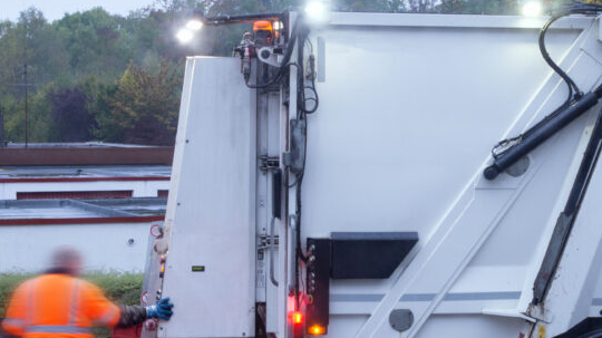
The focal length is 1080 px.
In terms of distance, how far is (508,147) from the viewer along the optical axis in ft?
22.0

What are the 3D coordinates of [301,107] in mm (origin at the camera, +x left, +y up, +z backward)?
(-5, 372, -6601)

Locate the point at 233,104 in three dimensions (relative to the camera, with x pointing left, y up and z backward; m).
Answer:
(0.42, 0.41, -6.88)

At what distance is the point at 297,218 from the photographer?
260 inches

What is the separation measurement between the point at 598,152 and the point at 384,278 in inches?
60.9

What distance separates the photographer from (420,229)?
6682mm

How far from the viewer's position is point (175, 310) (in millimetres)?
6826

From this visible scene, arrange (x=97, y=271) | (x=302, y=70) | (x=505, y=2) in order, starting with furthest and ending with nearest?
1. (x=505, y=2)
2. (x=97, y=271)
3. (x=302, y=70)

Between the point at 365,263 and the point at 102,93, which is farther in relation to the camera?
the point at 102,93

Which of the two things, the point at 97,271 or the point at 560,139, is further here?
the point at 97,271

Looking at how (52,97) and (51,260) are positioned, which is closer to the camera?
(51,260)

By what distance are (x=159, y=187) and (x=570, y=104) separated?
24034 millimetres

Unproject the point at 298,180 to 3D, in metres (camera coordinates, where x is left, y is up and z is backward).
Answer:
(0.02, -0.07, -6.58)

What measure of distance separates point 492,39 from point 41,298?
3320 millimetres

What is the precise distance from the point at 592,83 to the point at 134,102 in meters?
55.3

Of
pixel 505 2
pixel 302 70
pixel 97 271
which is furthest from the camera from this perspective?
pixel 505 2

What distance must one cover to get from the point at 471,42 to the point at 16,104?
71.5 metres

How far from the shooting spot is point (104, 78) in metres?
72.5

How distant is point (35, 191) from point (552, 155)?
79.8 feet

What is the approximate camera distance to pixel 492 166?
21.9 feet

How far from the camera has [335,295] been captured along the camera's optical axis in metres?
6.66

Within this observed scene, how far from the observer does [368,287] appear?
668 centimetres

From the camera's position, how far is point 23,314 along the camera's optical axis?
710 centimetres
